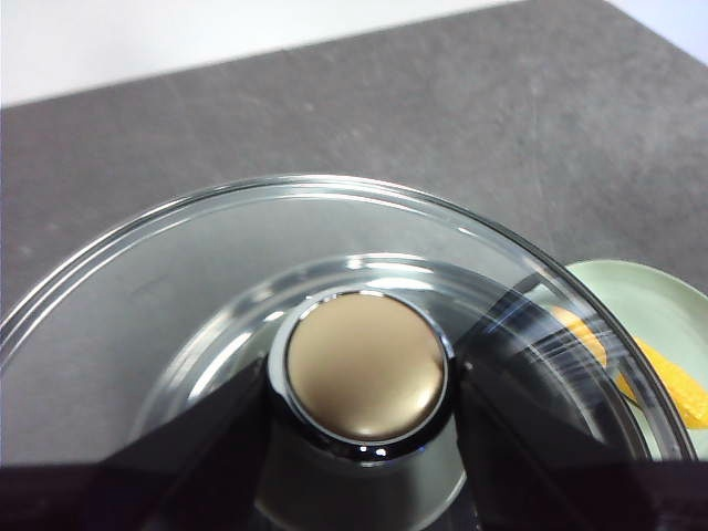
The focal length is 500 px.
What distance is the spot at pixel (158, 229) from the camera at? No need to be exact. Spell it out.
Seventeen centimetres
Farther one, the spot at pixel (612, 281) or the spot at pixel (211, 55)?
The spot at pixel (211, 55)
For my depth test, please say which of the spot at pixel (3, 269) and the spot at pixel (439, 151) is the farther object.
The spot at pixel (439, 151)
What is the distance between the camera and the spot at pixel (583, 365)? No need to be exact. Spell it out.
Sixteen centimetres
